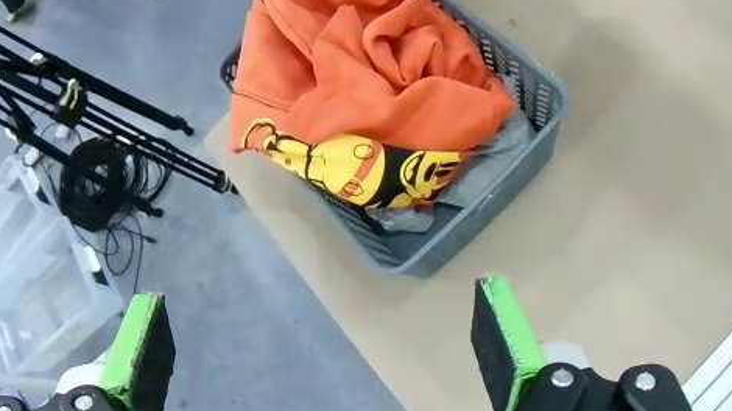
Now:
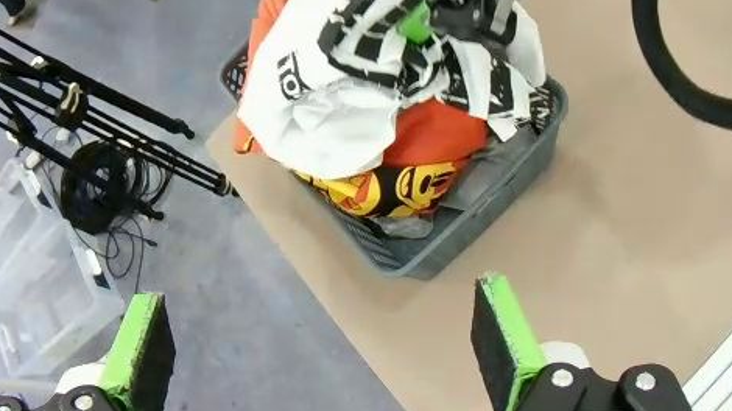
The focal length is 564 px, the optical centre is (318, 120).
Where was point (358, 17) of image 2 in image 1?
moved
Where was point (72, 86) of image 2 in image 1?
[71, 82]
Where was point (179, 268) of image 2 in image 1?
[178, 265]
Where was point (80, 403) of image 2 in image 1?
on the gripper
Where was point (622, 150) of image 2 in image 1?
[622, 147]
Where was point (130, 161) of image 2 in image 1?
[129, 157]
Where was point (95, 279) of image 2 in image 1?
[94, 276]
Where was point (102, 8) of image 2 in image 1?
[101, 5]
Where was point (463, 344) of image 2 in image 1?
[463, 343]
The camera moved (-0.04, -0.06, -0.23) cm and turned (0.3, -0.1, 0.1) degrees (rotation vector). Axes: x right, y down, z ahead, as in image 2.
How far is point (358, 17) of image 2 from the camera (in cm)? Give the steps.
Match in image 1: it moved, so can't triangulate
Depth ~ 35.3 cm
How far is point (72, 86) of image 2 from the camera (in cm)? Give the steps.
Match in image 1: (71, 82)
Lens distortion: too large to triangulate
Depth ~ 120.0 cm
